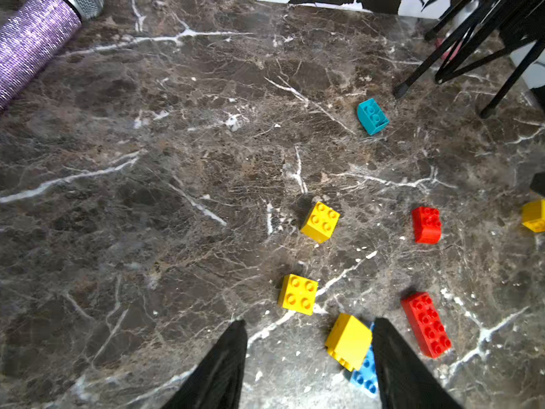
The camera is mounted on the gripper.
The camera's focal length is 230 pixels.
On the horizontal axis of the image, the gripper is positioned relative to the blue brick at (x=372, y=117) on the left.
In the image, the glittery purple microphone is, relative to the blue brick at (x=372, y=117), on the left.
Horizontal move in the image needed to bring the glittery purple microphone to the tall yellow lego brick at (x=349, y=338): right.
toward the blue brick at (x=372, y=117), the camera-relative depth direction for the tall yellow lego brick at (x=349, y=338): farther
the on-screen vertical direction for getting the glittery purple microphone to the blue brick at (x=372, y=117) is down
